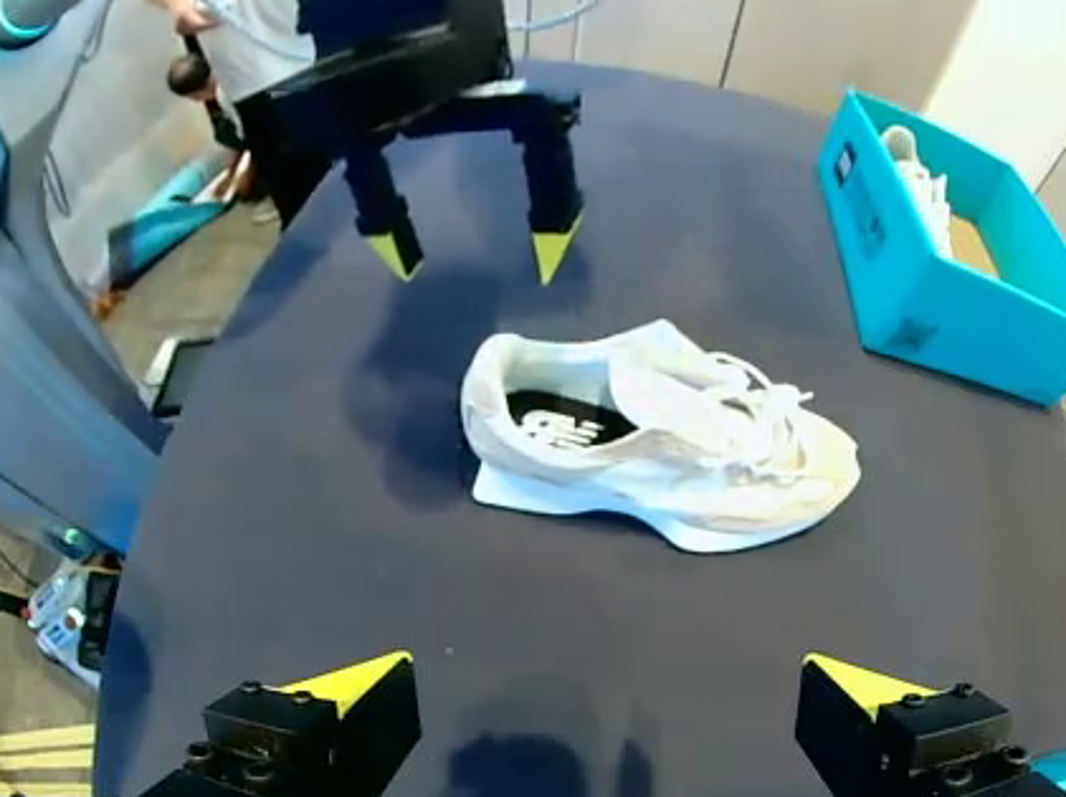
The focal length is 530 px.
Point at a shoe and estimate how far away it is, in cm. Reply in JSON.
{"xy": [652, 428], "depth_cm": 29.7}
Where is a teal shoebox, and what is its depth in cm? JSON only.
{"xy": [1006, 315], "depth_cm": 39.5}
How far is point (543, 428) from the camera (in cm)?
36.3
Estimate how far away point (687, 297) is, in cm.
48.8
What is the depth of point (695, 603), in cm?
36.3
